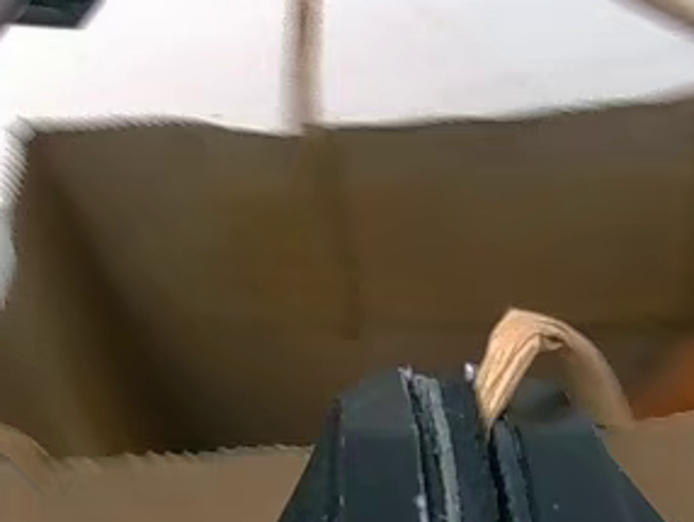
What's the straight distance from pixel (x=321, y=258) over to pixel (x=175, y=326)? (Unit: cm)
=> 4.5
If I'm looking through this camera, how far away is pixel (x=175, y=326)? (Unit: cm)
=> 24.5
What's the z-distance of pixel (x=90, y=261) from the camera? (Unit: cm)
=> 22.2
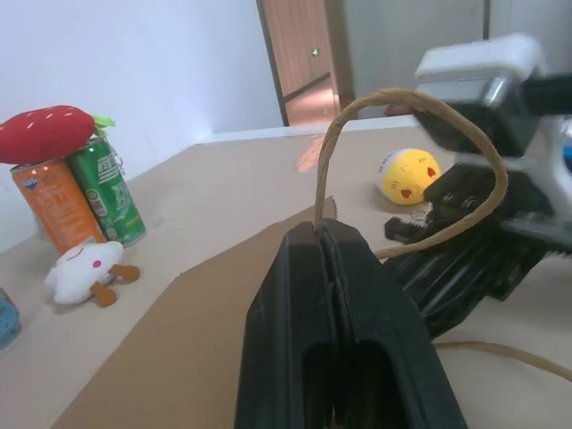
What's the straight distance from pixel (x=109, y=230) over to pixel (x=178, y=155)? (Unit: cm)
=> 43.5
If I'm looking through this camera, how far away is pixel (x=138, y=293)? (Unit: cm)
=> 37.9
What's the z-distance of pixel (x=160, y=133) from the camera? (Unit: cm)
=> 84.3
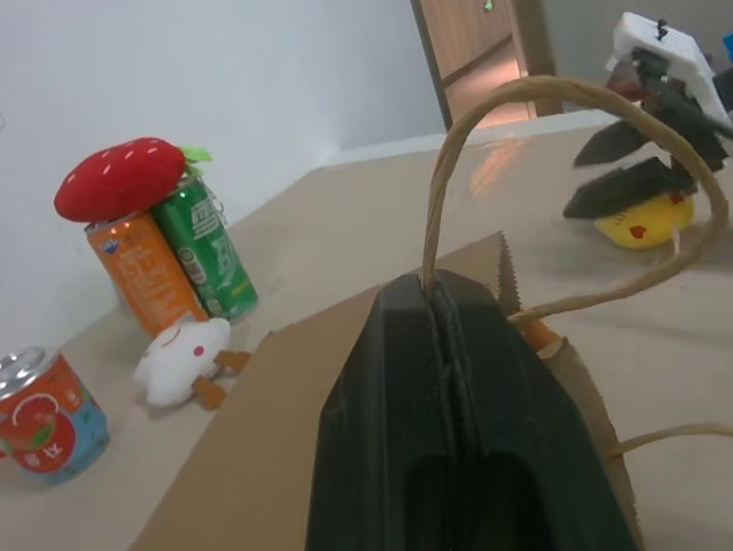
What's the straight distance from pixel (x=114, y=429) over to pixel (x=58, y=500)? (Unit: cm)
=> 6.7
If I'm looking through this camera, how far away is pixel (x=136, y=240)? (Unit: cm)
=> 47.2
What's the z-distance of pixel (x=239, y=366) from the camera? (Unit: cm)
=> 44.3
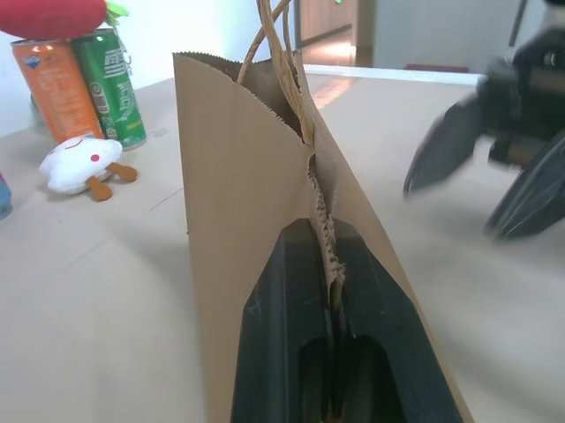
What's the straight distance from pixel (x=487, y=127) over to pixel (x=174, y=301)? (Unit: cm)
=> 21.6
If I'm looking through this camera, how far away is pixel (x=174, y=301)? (Unit: cm)
=> 23.8
What's the z-distance of pixel (x=147, y=146) from the camera? (Unit: cm)
=> 47.5
